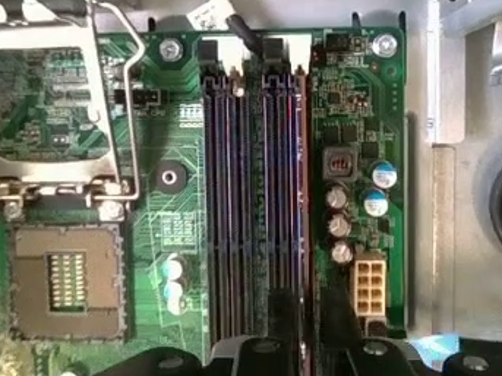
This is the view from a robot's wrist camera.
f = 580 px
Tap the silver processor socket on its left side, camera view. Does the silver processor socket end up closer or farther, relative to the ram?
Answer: closer
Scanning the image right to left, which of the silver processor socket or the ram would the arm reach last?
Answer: the silver processor socket
